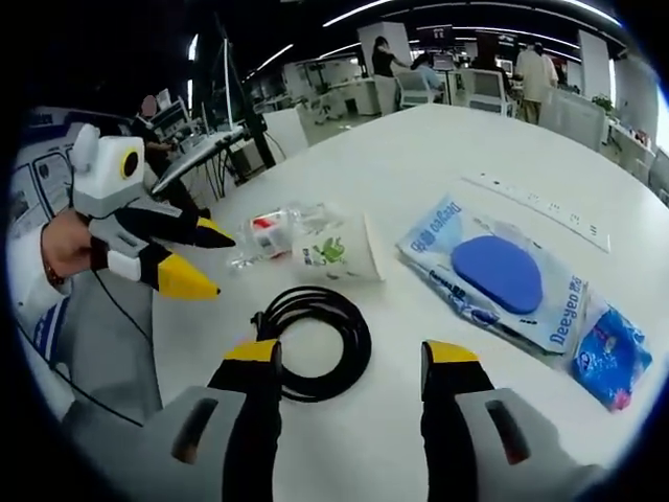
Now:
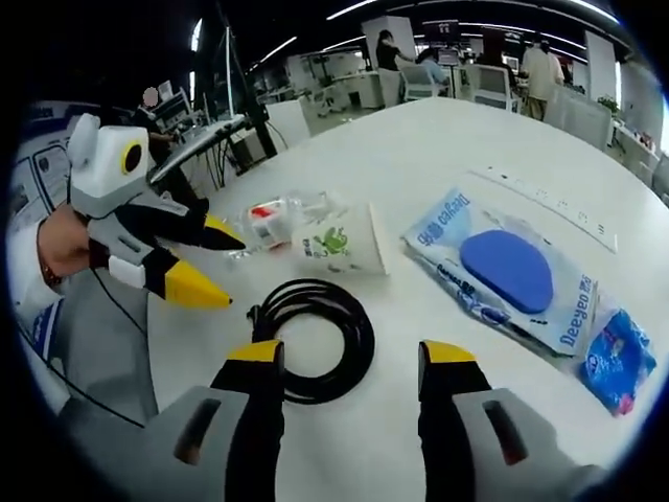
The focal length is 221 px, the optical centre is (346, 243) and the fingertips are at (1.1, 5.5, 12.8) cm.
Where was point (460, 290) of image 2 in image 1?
[451, 293]
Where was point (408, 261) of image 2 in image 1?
[402, 268]
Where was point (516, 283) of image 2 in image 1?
[506, 286]
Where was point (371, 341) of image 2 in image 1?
[368, 343]
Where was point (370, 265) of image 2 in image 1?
[366, 272]
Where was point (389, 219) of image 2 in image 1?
[384, 227]
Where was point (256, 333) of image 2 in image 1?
[260, 336]
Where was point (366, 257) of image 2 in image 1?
[362, 265]
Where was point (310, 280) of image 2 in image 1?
[311, 287]
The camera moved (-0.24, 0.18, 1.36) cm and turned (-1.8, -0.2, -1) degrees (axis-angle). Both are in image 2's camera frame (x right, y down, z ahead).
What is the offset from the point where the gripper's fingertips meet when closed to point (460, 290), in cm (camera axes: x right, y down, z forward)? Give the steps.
In image 1: (451, 293)
Lens distortion: too large to triangulate
Estimated depth ≈ 17.2 cm
Right of the camera ≈ 9.9 cm
Down from the camera ≈ 4.1 cm
From the fingertips = (right, down, depth) − fingertips = (9.9, 4.1, 17.2) − (1.1, 5.5, 12.8) = (8.8, -1.4, 4.4) cm
Would closing now pinch that exact spot? no
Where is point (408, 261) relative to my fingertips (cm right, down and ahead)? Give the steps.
In image 1: (402, 268)
Lens distortion: small
Corrected for the turn = (402, 268) rotated by (1.8, 0.2, 1) degrees = (402, 262)
Disparity in x = 402 − 408 = -6 px, too small to triangulate
Estimated depth ≈ 21.8 cm
Right of the camera ≈ 6.2 cm
Down from the camera ≈ 1.9 cm
From the fingertips = (right, down, depth) − fingertips = (6.2, 1.9, 21.8) − (1.1, 5.5, 12.8) = (5.1, -3.6, 9.0) cm
Would closing now pinch that exact spot? no
